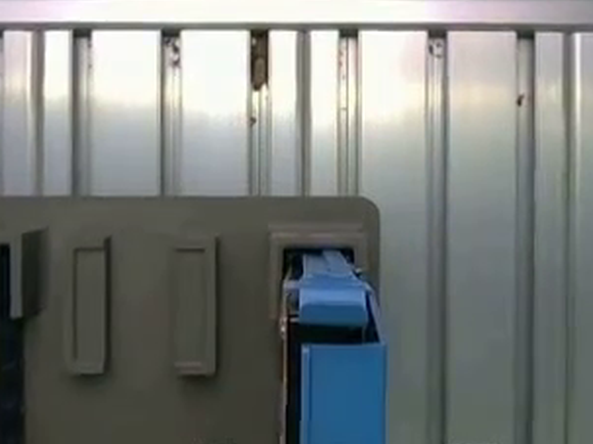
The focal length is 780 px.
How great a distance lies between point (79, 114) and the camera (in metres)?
0.350

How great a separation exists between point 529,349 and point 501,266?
4.0 centimetres

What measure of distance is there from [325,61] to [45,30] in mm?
127

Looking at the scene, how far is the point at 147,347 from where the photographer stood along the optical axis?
0.343m

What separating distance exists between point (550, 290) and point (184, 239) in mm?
166

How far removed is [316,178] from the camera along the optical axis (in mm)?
349

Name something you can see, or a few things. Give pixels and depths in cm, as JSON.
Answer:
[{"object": "disk", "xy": [339, 384], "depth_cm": 19.1}, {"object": "rack", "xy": [124, 425], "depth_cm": 34.5}]

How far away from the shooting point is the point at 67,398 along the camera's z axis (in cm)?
34.5

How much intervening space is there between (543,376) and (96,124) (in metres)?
0.231

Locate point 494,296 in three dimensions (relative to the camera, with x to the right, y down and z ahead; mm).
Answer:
(89, 33, 353)

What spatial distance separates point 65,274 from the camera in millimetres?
334

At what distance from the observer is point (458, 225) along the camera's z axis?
35.1 centimetres

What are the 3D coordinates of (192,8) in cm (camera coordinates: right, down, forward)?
(-4.6, -9.6, 34.4)

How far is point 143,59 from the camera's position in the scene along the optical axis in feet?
1.135

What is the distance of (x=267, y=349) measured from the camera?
0.343 meters
